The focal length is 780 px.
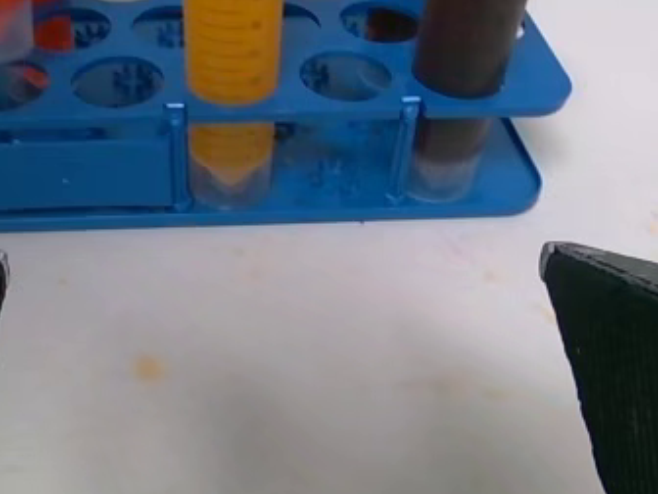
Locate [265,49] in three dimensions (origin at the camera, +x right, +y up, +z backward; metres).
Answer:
(-0.018, 0.056, -0.219)

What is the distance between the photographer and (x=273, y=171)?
0.865 ft

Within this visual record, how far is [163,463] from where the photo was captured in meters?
0.189

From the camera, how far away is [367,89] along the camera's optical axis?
0.244m

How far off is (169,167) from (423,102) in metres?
0.079

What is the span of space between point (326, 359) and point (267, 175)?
6.7 cm

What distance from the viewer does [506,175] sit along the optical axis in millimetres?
276

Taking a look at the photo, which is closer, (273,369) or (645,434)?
(645,434)

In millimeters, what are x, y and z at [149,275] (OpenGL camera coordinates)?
(-55, -9, -235)

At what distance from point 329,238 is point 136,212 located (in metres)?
0.063

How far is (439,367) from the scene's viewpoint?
0.220 m

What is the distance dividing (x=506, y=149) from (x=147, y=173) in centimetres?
13.0

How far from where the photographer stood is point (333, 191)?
26.2 centimetres

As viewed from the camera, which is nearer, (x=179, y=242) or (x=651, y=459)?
(x=651, y=459)

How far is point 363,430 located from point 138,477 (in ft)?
0.191

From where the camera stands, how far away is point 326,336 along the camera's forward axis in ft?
0.737

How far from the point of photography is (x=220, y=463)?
0.191 metres

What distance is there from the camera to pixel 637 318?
87mm

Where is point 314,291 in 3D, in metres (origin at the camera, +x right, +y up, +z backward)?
(-0.005, -0.013, -0.236)

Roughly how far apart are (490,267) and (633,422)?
16.3 cm
